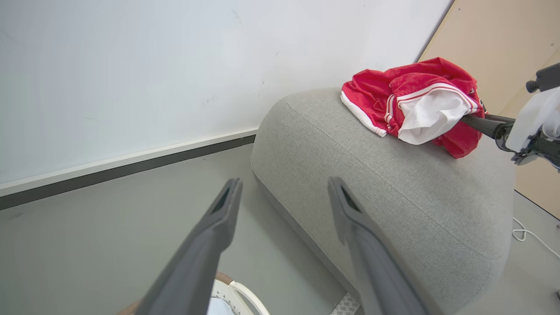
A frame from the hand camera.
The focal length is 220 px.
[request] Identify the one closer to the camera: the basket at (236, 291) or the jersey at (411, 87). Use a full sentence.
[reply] Of the basket at (236, 291) and the jersey at (411, 87), the lower depth value goes to the basket.
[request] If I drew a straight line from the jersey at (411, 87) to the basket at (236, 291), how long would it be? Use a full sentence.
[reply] Measured point to point, the jersey at (411, 87) and the basket at (236, 291) are 49 cm apart.
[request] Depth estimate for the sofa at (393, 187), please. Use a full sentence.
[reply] From the viewpoint of this photo, the sofa at (393, 187) is 36 cm away.
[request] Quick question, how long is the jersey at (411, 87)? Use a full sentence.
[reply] The longest side of the jersey at (411, 87) is approximately 27 cm.
